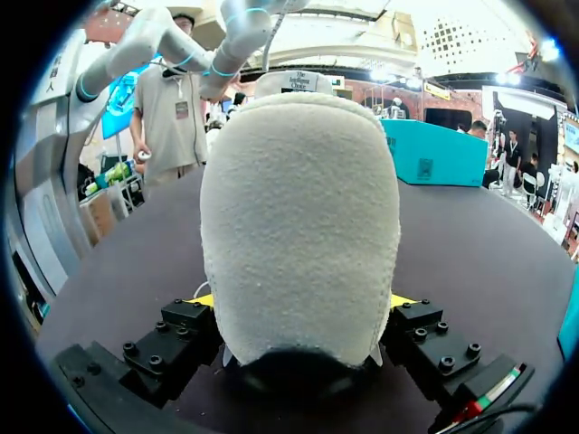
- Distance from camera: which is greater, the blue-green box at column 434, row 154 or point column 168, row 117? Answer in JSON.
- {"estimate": "point column 168, row 117"}
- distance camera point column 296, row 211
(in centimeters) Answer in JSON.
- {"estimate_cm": 5.0}
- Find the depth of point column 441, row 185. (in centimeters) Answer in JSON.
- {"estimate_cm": 36.2}
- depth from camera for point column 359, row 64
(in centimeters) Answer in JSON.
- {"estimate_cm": 449.7}
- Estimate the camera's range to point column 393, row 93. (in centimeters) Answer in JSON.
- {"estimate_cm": 450.5}
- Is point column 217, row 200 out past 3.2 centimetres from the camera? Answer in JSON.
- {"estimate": true}
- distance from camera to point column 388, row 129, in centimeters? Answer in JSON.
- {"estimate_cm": 41.0}
